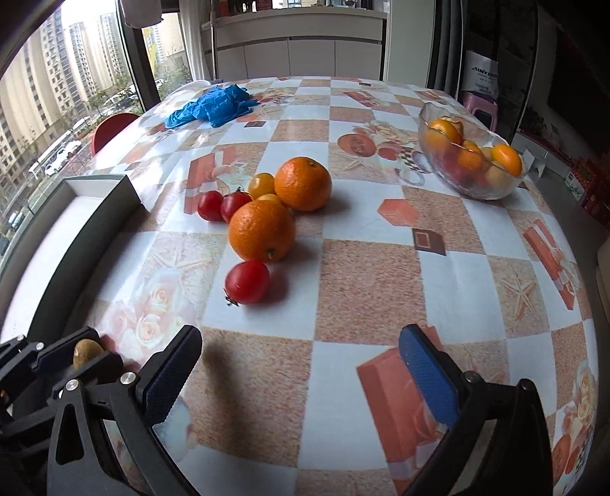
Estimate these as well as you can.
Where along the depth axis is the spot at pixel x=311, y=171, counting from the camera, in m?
Around 0.14 metres

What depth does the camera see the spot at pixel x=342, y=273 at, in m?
Around 0.13 metres

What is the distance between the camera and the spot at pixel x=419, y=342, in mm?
Around 86 millimetres

